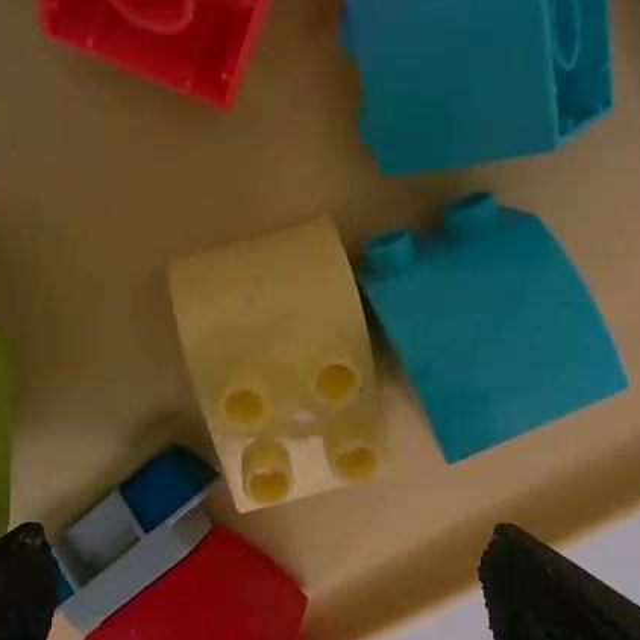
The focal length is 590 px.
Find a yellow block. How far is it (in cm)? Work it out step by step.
Pixel: (279, 346)
Edges: (247, 242), (320, 492)
Size in the image = sqrt((320 - 247)**2 + (492 - 242)**2) = 260 px
Actual size ~ 4.9 cm
Depth = focal length * actual size / size in the image = 590 * 4.9 / 260 = 11.1 cm
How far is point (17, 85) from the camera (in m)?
0.105
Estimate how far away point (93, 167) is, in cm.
11.0
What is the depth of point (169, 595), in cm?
11.7
